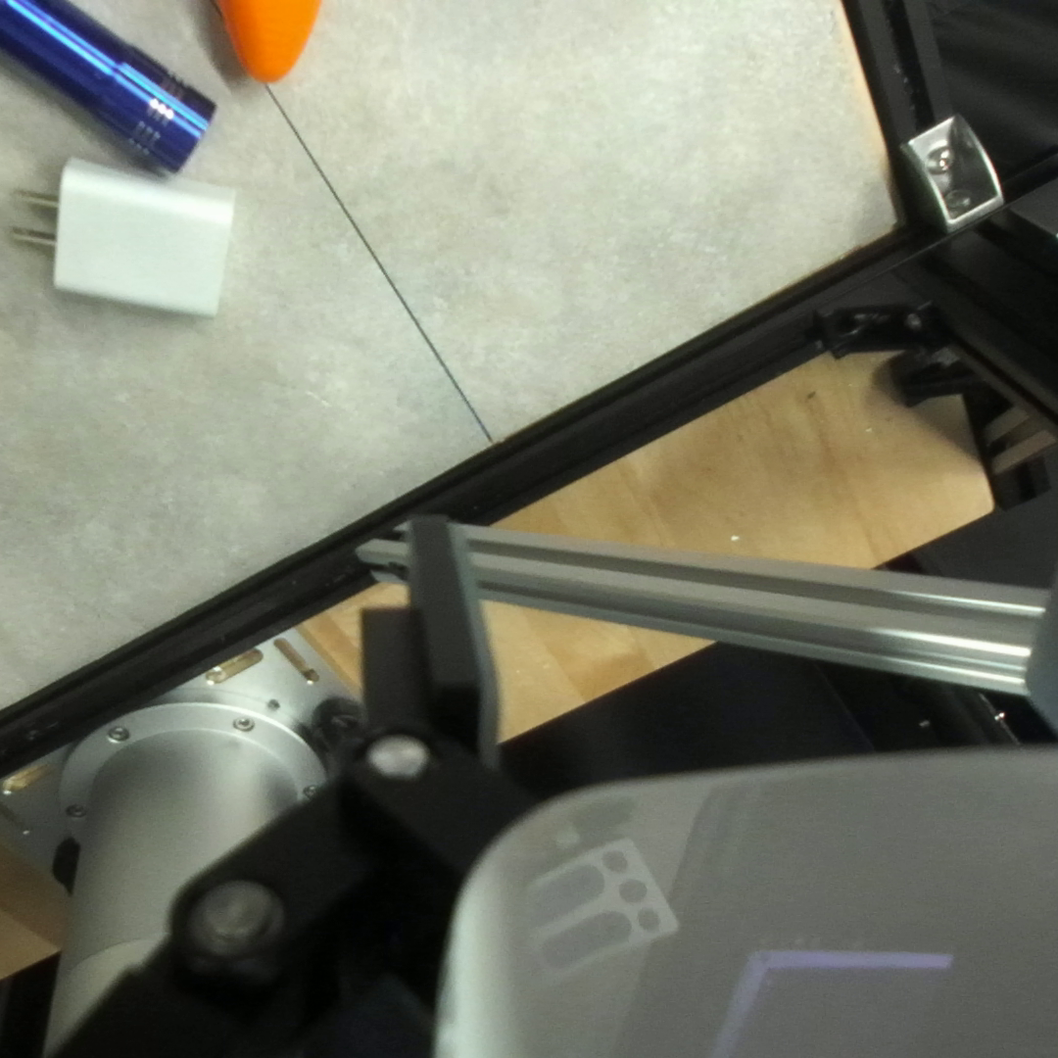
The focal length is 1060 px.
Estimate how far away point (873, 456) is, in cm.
42.4
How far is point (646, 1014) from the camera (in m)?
0.067
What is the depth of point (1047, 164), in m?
0.346
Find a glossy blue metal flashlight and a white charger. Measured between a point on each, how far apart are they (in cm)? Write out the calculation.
Glossy blue metal flashlight: pixel (91, 60), depth ≈ 30.1 cm
White charger: pixel (143, 225), depth ≈ 32.2 cm
Offset across the image ≈ 4.2 cm
Depth offset = 32.2 - 30.1 = 2.1 cm
Distance = √(offset across the image² + depth offset²) = √(4.2² + 2.1²) = 4.7 cm
